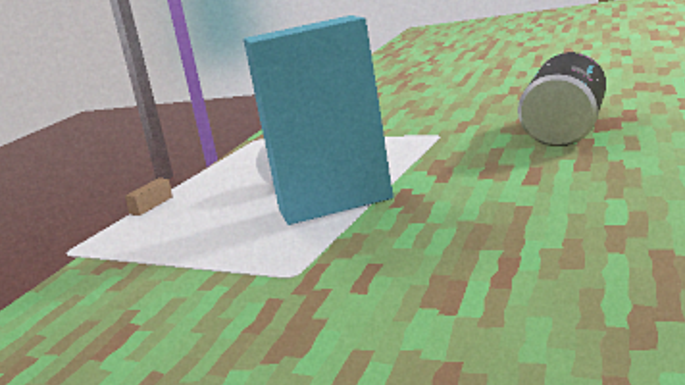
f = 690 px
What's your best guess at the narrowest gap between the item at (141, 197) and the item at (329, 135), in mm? 155 millimeters
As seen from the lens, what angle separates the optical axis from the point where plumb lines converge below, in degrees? 70°
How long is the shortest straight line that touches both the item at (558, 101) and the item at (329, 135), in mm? 157 millimeters
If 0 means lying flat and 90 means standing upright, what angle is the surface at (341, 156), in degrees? 90°
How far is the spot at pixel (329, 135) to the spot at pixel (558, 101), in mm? 237 millimeters
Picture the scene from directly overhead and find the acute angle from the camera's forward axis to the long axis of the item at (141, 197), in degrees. 33°
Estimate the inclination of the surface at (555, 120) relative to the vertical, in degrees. 0°
